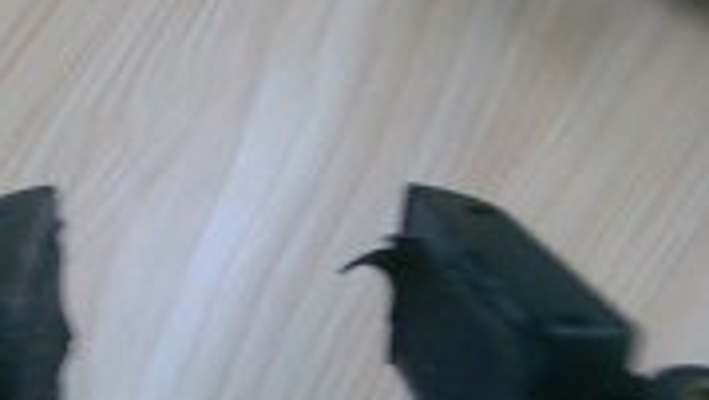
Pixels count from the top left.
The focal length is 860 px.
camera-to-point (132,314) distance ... 8.3in
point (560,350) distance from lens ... 3.1in
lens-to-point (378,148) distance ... 9.4in
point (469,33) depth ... 10.2in
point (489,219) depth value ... 3.9in
